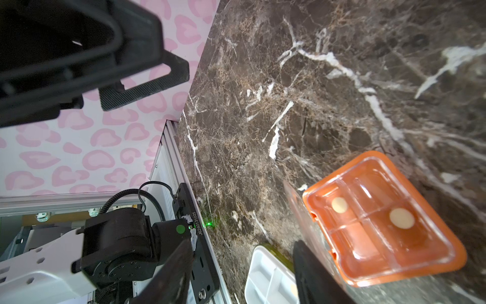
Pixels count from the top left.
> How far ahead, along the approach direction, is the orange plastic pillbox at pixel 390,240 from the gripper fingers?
1.1 centimetres.
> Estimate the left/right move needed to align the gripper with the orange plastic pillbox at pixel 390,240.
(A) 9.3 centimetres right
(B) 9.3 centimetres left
(A) 9.3 centimetres right
